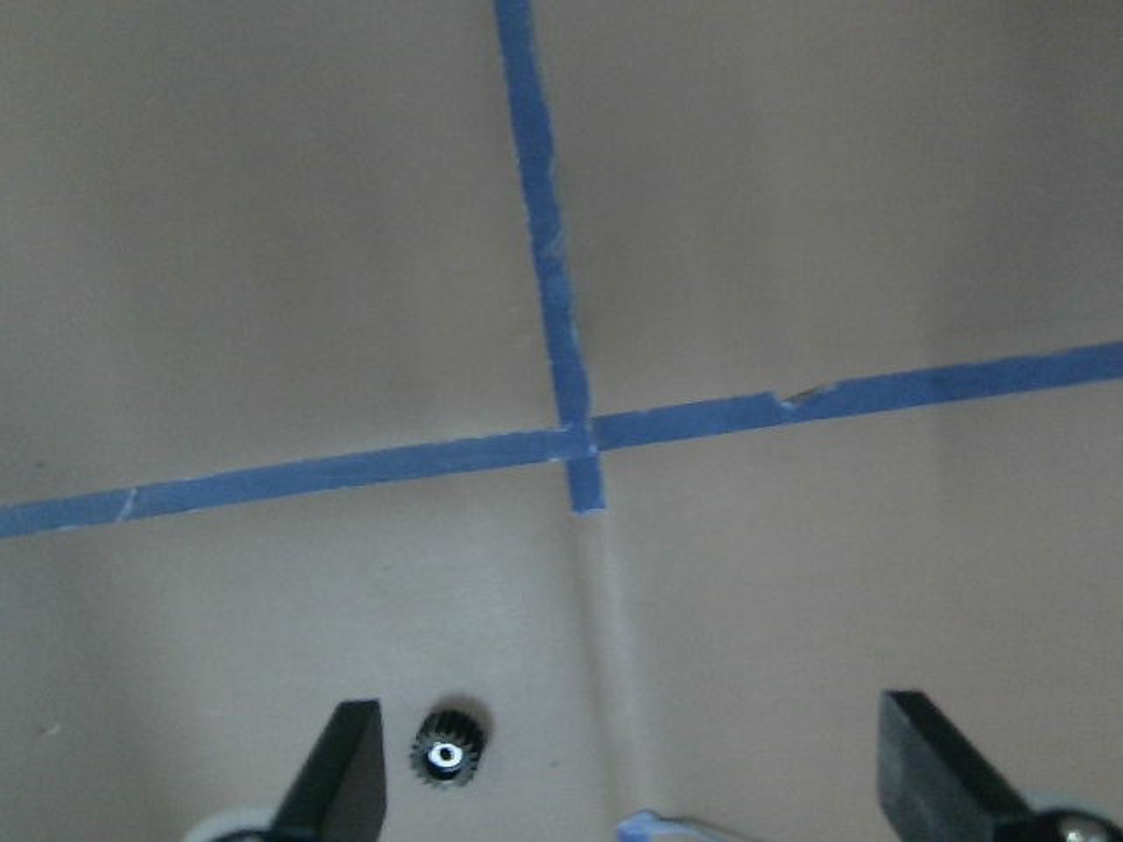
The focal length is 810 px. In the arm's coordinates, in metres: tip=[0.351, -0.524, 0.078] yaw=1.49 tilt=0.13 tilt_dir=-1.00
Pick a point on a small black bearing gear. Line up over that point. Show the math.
Small black bearing gear: pixel (446, 753)
Spot straight below the gripper: (634, 576)
Gap right in the picture ≈ -0.058 m
Gap up in the picture ≈ -0.059 m
Picture right, in the arm's axes = (cos(yaw), sin(yaw)) = (cos(1.49), sin(1.49)) = (0.081, 0.997)
Picture up, in the arm's axes = (-sin(yaw), cos(yaw)) = (-0.997, 0.081)
Move = gap right × picture right + gap up × picture up = -0.058 × (0.081, 0.997) + (-0.059) × (-0.997, 0.081) = (0.054, -0.063) m
New position = tip + move = (0.351, -0.524) + (0.054, -0.063) = (0.405, -0.587) m
Distance to move = √(0.054² + (-0.063)²) = 0.083 m
Lined up to begin with (within 0.02 m)? 0.083 ≥ 0.02, so no
